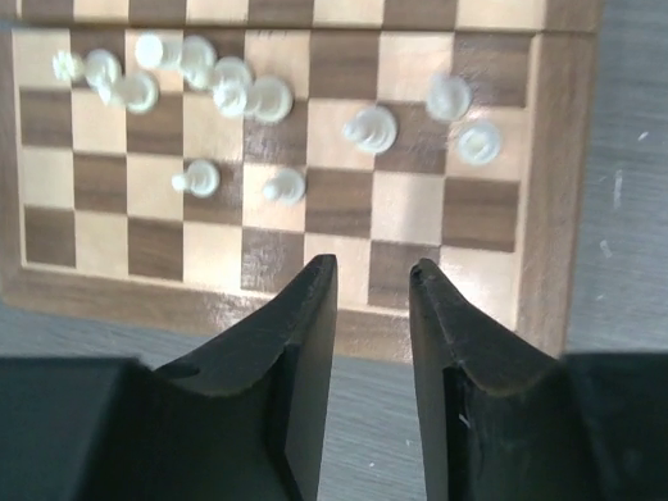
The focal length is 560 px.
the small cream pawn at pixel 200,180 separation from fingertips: 13.3 cm
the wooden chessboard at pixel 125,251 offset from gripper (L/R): 12.2 cm left
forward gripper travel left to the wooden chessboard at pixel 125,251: 7.3 cm
